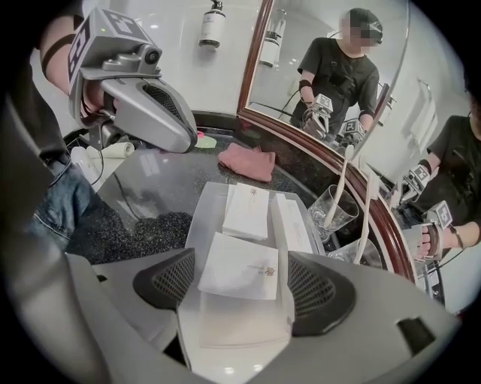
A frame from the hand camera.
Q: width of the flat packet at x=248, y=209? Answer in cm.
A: 5.5 cm
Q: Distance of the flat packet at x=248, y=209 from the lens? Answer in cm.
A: 14.6 cm
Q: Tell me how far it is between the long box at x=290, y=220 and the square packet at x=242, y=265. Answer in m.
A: 0.090 m
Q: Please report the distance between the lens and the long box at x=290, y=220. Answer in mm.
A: 154 mm
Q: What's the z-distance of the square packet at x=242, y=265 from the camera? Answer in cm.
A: 11.6 cm
